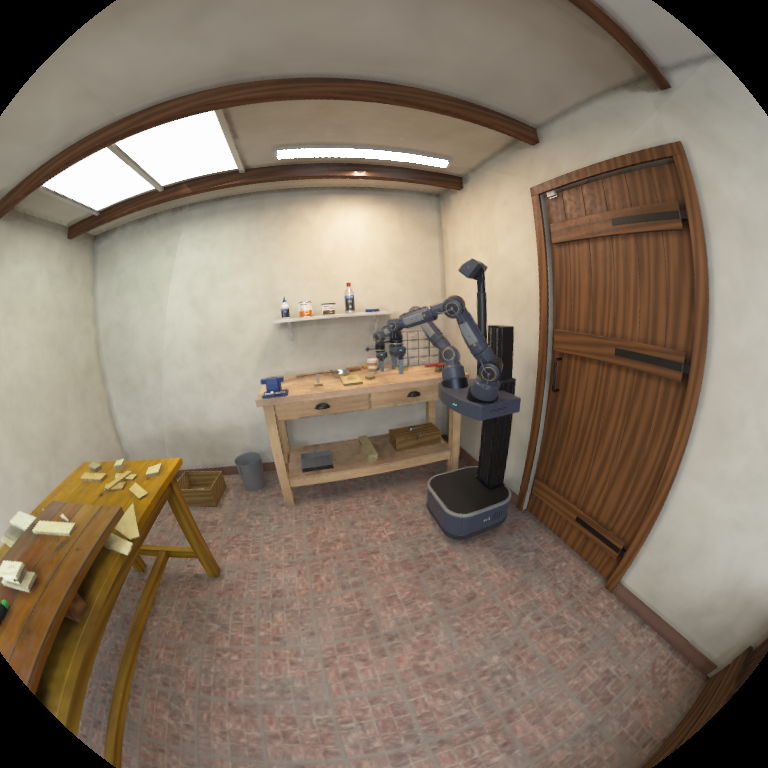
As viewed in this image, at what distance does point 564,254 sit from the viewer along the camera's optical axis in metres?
1.178

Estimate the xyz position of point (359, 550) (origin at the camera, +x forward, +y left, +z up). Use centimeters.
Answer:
(151.2, 14.9, -101.5)

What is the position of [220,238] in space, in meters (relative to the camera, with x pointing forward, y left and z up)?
(1.838, 1.346, 1.198)

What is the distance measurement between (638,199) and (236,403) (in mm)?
2976

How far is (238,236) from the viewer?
188.1cm

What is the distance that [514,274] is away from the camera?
1.572 metres

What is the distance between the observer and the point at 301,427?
241.9 centimetres

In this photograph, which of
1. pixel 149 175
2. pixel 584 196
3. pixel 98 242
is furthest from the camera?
pixel 98 242

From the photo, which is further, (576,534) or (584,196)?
(576,534)

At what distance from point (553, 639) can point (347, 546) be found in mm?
1298

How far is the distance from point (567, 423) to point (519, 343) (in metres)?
0.592

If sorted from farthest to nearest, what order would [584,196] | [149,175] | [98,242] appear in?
[98,242]
[149,175]
[584,196]

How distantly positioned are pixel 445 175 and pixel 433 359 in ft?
5.172

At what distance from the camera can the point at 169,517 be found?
1617 millimetres

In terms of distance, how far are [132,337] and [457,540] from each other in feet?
9.972

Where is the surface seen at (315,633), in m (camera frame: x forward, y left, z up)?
(0.937, 0.323, -1.178)

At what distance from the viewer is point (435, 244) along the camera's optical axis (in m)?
2.346

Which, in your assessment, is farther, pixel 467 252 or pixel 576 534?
pixel 467 252

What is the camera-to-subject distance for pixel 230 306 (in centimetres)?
201.0

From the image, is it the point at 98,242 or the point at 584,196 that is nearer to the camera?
the point at 584,196

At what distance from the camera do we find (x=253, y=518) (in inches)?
69.33

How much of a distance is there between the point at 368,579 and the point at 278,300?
2.081 m

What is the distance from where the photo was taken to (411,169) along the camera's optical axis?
5.634 feet
